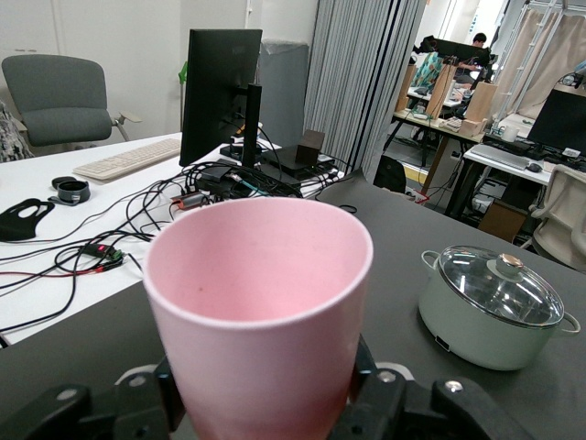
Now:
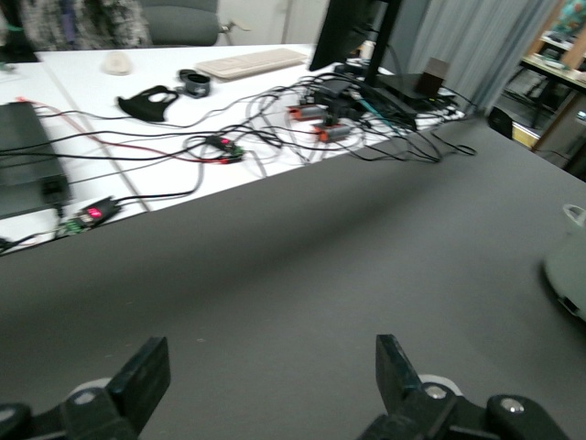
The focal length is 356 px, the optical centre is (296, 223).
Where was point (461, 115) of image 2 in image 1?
[342, 176]
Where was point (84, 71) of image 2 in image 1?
out of view
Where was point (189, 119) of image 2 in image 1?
[64, 230]
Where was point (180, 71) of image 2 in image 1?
[54, 181]
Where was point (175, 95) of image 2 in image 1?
[48, 206]
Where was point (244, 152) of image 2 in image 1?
[124, 255]
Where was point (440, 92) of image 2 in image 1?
[320, 158]
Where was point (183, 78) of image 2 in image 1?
[57, 187]
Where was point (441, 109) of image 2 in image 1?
[322, 174]
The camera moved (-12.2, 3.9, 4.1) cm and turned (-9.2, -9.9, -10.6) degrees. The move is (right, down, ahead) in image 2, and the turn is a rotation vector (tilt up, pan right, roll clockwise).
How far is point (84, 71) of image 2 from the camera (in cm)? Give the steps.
Same point in image 1: out of view, so can't triangulate
Depth by eye ≈ 89.8 cm
